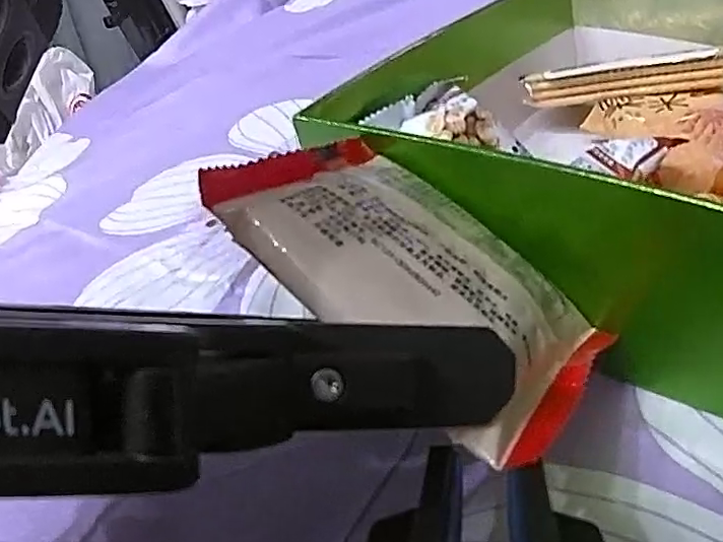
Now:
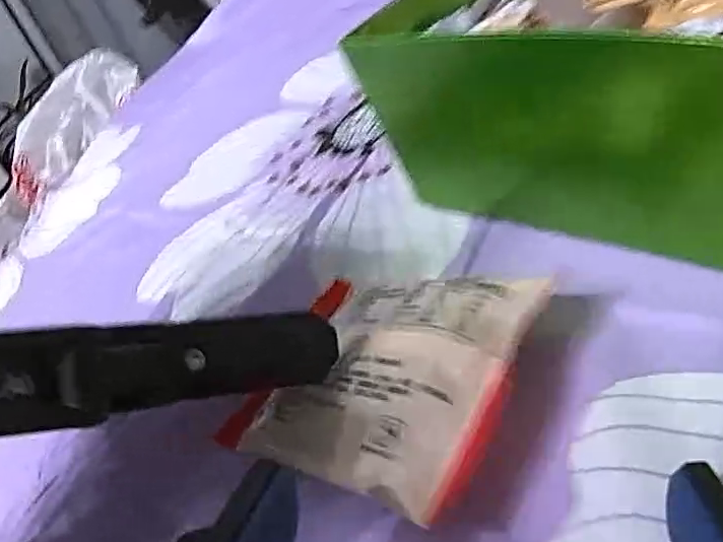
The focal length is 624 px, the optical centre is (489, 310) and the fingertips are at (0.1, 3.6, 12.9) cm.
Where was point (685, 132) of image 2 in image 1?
[591, 256]
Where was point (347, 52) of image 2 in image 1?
[297, 126]
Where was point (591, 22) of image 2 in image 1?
[529, 118]
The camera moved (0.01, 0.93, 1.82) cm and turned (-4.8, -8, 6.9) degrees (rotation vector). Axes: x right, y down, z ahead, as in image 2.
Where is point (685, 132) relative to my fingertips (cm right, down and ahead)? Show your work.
In image 1: (591, 256)
Lens distortion: too large to triangulate
Depth ≈ 13.4 cm
Right of the camera ≈ 4.5 cm
Down from the camera ≈ -4.1 cm
From the fingertips = (right, down, depth) − fingertips = (4.5, -4.1, 13.4) − (0.1, 3.6, 12.9) = (4.4, -7.7, 0.5) cm
If I closed now, would that point be between the fingertips? no
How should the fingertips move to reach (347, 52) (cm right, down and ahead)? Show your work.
In image 1: (297, 126)
Lens distortion: too large to triangulate
Depth ≈ 18.0 cm
Right of the camera ≈ -4.5 cm
Down from the camera ≈ -8.1 cm
From the fingertips = (right, down, depth) − fingertips = (-4.5, -8.1, 18.0) − (0.1, 3.6, 12.9) = (-4.6, -11.7, 5.1) cm
If I closed now, would that point be between the fingertips? no
